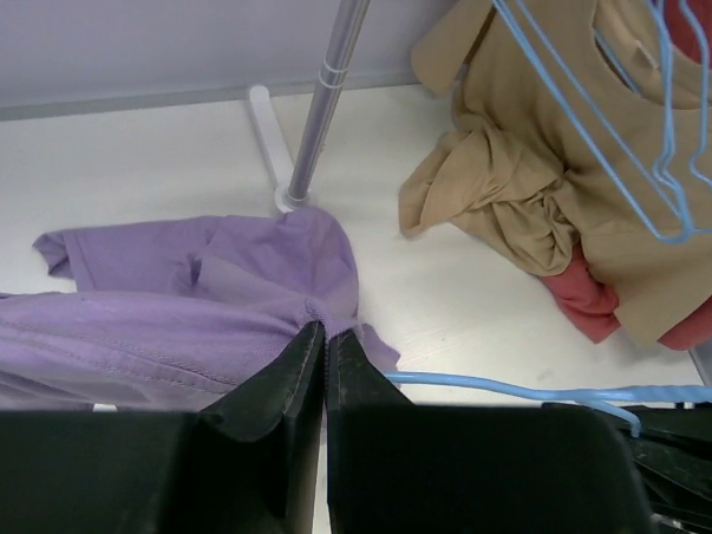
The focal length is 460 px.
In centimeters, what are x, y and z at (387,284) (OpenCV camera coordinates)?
(4.3, 2.4, 63.5)

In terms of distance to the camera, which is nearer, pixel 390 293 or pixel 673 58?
pixel 673 58

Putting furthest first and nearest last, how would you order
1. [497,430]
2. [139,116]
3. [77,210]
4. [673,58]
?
[139,116], [77,210], [673,58], [497,430]

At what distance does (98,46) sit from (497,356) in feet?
2.13

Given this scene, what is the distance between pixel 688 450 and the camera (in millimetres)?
238

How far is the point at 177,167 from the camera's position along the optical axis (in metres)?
0.62

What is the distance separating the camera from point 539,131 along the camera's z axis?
68.7 cm

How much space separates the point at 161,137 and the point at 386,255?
0.35 m

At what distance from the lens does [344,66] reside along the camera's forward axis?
38.9 centimetres

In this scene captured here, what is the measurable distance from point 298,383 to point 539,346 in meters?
0.63

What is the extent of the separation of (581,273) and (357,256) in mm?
330

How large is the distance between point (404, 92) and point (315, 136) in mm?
342

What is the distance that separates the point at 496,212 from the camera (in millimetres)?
684

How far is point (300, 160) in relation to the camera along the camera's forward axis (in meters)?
0.52

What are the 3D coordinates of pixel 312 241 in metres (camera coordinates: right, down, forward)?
(-0.056, -0.032, 0.596)

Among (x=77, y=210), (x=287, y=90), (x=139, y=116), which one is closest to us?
(x=77, y=210)

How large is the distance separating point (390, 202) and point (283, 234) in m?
0.17

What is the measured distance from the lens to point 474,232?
691 mm

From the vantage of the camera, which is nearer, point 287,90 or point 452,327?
point 452,327

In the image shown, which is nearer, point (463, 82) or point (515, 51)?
point (515, 51)

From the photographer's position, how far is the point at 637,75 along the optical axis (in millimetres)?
492

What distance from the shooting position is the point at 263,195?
0.64m

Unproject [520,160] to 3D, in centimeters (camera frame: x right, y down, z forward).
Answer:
(24.2, -15.8, 69.0)
